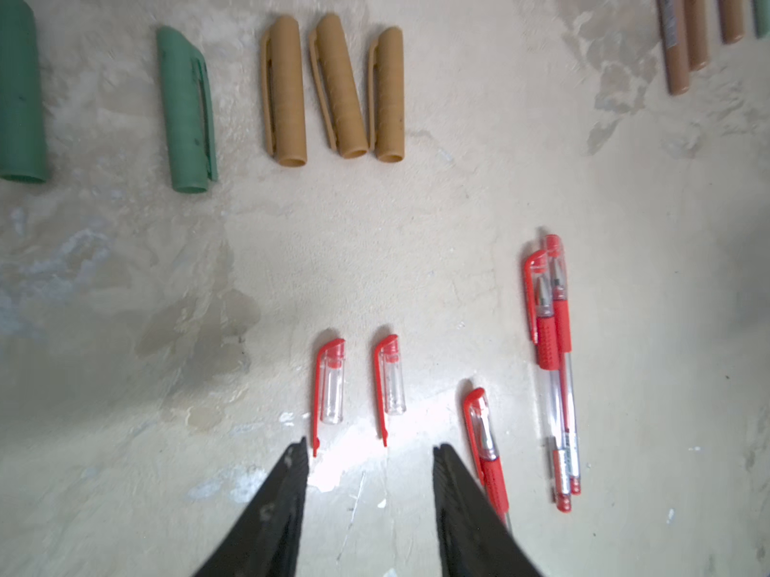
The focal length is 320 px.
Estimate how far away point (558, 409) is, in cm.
20.4
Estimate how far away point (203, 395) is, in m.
0.140
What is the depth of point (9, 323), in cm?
11.9
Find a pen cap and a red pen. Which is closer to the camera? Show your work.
Pen cap: pixel (280, 46), depth ≈ 13.8 cm
Red pen: pixel (553, 243), depth ≈ 19.2 cm
Compare the depths: 13.8 < 19.2
Closer to the camera: pen cap
